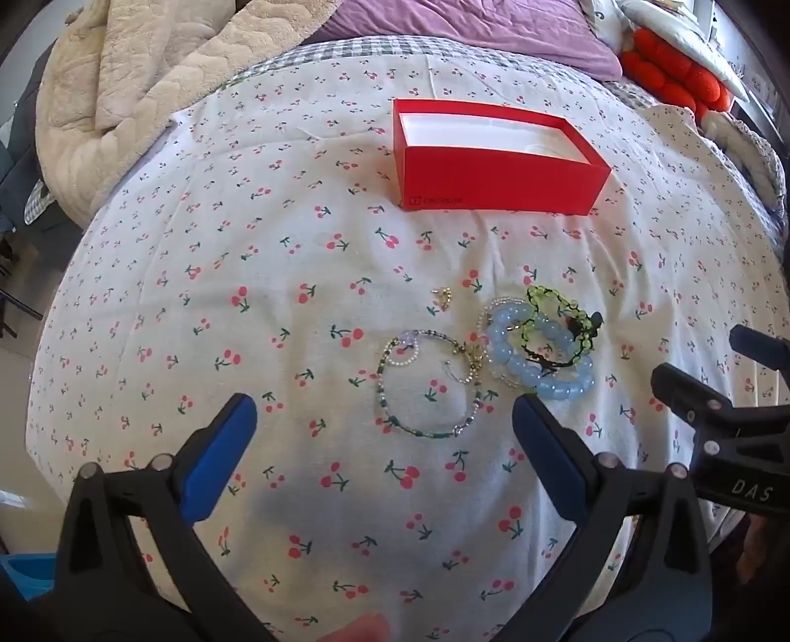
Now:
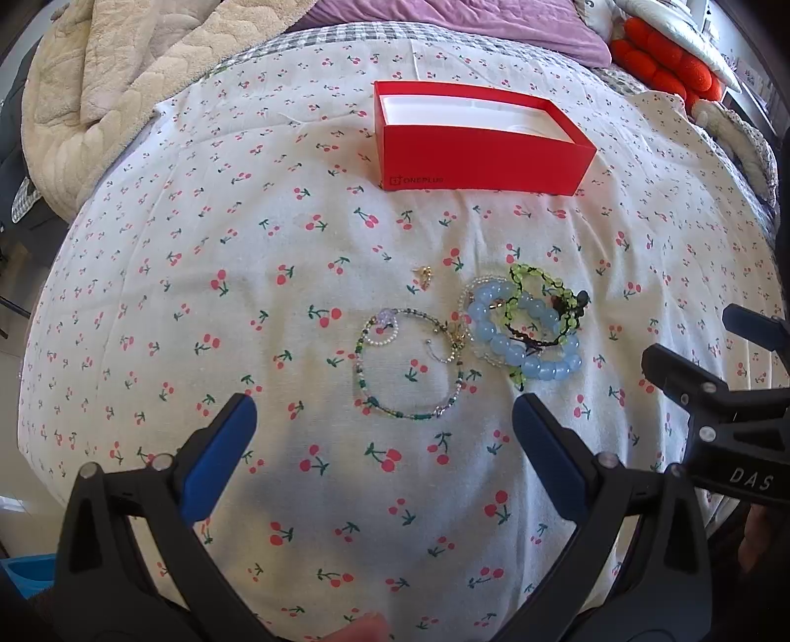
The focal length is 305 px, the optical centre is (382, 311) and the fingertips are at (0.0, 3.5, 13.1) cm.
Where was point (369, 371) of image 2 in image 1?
[390, 390]
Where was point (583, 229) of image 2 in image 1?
[597, 249]
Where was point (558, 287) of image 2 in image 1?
[573, 308]
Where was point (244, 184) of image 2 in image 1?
[264, 200]
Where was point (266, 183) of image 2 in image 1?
[286, 200]
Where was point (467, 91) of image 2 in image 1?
[484, 109]
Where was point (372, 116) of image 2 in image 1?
[390, 133]
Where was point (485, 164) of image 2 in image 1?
[503, 186]
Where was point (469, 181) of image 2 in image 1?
[487, 202]
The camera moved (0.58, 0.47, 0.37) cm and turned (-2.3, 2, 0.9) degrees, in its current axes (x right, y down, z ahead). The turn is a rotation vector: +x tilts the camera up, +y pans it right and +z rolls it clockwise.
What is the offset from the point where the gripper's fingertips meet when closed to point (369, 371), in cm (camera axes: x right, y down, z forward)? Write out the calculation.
Same point in image 1: (390, 390)
Lens distortion: small
Without the rotation = (390, 390) rotated by (2.3, -2, -0.9) degrees = (380, 377)
Shift in x = 380 - 369 = 11 px
Pixels from centre = 380 - 382 = -2 px
Depth = (focal length * move right - pixels from centre * move ahead) / shift = (305 * 0.58 - (-2) * 0.37) / 11 = (176.9 - (-0.74)) / 11 = 177.64 / 11 = 16.1 cm
Right of the camera = (x - centre x) * depth / focal length = (369 - 382) * 16.1 / 305 = -0.7 cm
Down from the camera = (y - centre y) * depth / focal length = (371 - 311) * 16.1 / 305 = 3.2 cm
Offset = (right, down, depth) - fingertips = (-0.7, 3.2, 16.1) - (0.0, 3.5, 13.1) = (-0.7, -0.3, 3.0) cm
If I closed now, would that point be between the fingertips? no
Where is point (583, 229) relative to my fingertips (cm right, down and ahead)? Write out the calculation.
Same point in image 1: (597, 249)
Lens distortion: too large to triangulate
Depth by eye ≈ 20.0 cm
Right of the camera ≈ 16.2 cm
Down from the camera ≈ -6.6 cm
Offset = (right, down, depth) - fingertips = (16.2, -6.6, 20.0) - (0.0, 3.5, 13.1) = (16.2, -10.1, 6.9) cm
If I closed now, would that point be between the fingertips? no
